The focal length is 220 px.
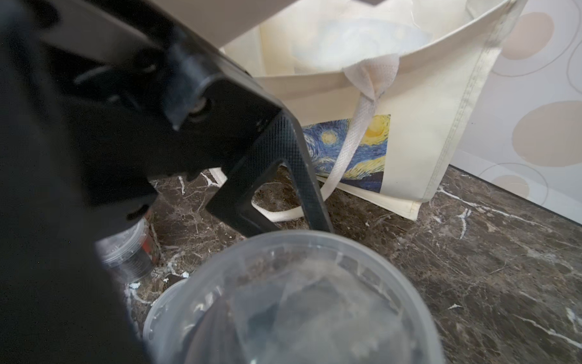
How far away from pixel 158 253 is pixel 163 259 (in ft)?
0.033

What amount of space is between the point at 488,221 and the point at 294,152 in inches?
15.83

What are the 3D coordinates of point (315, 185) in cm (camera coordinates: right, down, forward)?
(1.2, 0.2, 10.3)

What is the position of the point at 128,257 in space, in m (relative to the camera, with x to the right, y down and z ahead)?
(-0.179, 0.077, 0.241)

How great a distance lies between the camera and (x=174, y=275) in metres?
0.281

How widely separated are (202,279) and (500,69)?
0.522 meters

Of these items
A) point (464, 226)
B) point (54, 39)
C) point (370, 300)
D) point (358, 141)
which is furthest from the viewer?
point (464, 226)

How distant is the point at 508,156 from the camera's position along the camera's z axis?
39.8cm

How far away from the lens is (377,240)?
1.036 feet

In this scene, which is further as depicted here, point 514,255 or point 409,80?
point 514,255

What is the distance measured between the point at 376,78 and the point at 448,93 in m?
0.094

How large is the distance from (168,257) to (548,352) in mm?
452

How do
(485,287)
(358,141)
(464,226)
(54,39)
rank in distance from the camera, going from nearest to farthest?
(54,39)
(358,141)
(485,287)
(464,226)

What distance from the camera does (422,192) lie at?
28.8 centimetres

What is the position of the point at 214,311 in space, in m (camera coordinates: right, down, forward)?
(-0.022, 0.034, 0.061)

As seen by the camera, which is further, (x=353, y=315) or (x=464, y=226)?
(x=464, y=226)

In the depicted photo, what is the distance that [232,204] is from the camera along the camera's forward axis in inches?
4.57

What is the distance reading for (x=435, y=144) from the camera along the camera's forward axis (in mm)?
231

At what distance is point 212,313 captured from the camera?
0.061 meters

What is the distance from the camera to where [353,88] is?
0.168m

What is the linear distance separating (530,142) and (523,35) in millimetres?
164

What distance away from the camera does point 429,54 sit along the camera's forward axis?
152 mm

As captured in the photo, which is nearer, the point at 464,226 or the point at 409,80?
the point at 409,80
